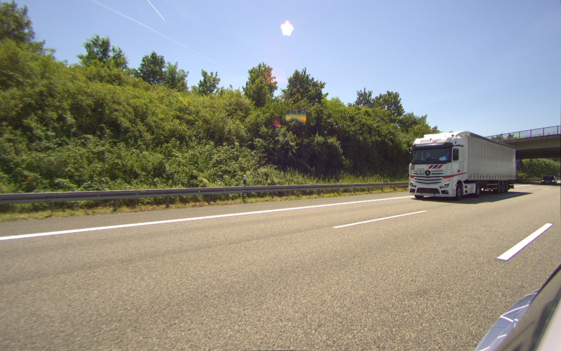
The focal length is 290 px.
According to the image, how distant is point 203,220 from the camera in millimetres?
8836

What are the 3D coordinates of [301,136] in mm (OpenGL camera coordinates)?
(1995, 2806, -23874)

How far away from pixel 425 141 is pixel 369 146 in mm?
13641

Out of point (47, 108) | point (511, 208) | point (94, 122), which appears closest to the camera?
point (511, 208)

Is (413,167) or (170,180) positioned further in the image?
(413,167)

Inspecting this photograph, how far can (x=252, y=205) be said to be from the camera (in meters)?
13.1

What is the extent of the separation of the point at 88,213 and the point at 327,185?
13.4 m

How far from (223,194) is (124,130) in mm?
7213

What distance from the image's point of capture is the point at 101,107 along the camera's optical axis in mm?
16798

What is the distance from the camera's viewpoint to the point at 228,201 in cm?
1431

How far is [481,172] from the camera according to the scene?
19.1 meters

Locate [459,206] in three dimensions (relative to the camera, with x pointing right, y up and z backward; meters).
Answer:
(8.03, -1.47, -12.75)

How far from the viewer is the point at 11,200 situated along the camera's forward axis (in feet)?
30.2

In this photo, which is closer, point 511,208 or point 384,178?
point 511,208

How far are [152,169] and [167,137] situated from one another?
13.8ft

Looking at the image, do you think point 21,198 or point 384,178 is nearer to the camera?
point 21,198

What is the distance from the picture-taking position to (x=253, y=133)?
23.0 m

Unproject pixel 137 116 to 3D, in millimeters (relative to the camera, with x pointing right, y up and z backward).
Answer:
(-8591, 3283, -17873)

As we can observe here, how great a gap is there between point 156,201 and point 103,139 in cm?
492

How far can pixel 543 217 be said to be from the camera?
386 inches

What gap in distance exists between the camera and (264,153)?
71.0ft

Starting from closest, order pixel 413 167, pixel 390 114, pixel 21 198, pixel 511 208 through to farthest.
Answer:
pixel 21 198
pixel 511 208
pixel 413 167
pixel 390 114

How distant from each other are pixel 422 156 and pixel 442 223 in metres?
11.3
